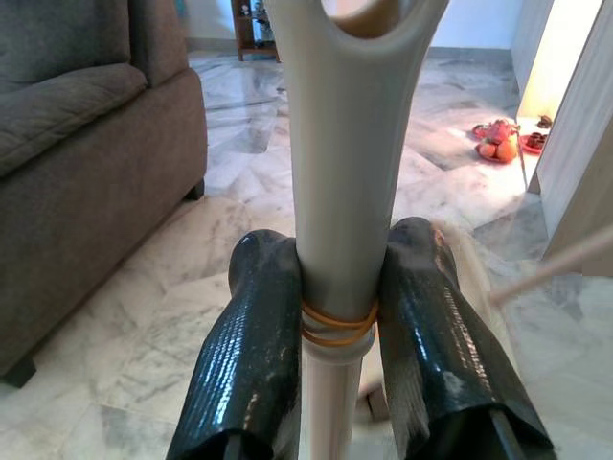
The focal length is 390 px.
> what is distance of the point at (32, 49) to the camera
91.5 cm
> what is distance of the point at (38, 155) to the camera
81.5 cm
> what is distance of the point at (147, 444) to the camera
77.6 cm
> what is distance of the point at (105, 189) to the camera
92.2 cm
> what is distance of the point at (56, 269) to the camera
84.9 cm
> what is distance of the point at (57, 110) to the camera
82.5 cm
> In the actual world, the point at (38, 155) is how far from the point at (105, 189)?
14.9 cm
